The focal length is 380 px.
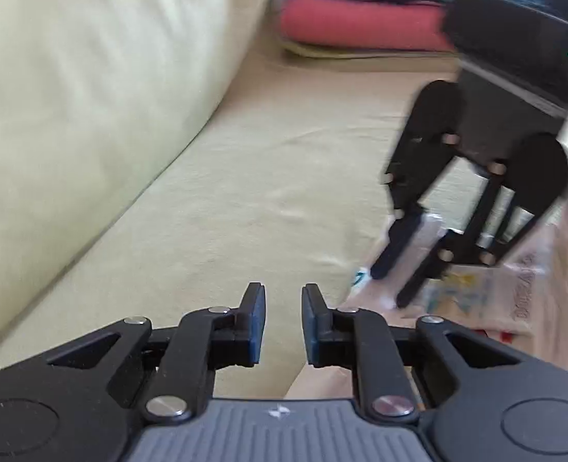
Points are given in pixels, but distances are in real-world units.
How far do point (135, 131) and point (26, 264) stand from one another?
0.692 ft

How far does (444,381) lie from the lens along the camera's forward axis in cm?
7.2

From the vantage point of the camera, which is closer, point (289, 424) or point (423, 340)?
point (289, 424)

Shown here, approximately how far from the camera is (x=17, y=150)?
32.8 centimetres

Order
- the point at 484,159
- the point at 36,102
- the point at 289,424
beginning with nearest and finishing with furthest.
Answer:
the point at 289,424 < the point at 484,159 < the point at 36,102

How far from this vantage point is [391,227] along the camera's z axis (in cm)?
24.7

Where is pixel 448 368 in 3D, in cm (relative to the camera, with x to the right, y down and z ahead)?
(3.4, 2.9, 7.2)

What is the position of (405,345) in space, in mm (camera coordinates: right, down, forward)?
(31, 29, 93)

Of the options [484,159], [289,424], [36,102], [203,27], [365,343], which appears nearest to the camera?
[289,424]

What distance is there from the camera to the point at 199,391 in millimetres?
67

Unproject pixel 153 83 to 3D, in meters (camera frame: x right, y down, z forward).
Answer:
(-0.168, -0.187, 0.453)

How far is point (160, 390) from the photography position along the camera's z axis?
6.7 cm

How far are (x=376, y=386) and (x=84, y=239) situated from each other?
1.389 feet

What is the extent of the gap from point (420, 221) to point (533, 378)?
19.0cm

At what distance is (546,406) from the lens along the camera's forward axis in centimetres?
5.4

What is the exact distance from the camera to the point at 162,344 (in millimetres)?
90

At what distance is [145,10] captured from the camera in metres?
0.408

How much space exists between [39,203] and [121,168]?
0.114 m

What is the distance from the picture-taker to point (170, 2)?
43.6 cm

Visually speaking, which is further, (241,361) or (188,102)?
(188,102)

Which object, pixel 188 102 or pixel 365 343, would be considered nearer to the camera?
pixel 365 343

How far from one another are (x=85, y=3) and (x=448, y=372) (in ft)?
1.533

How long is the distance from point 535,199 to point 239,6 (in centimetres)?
55.0
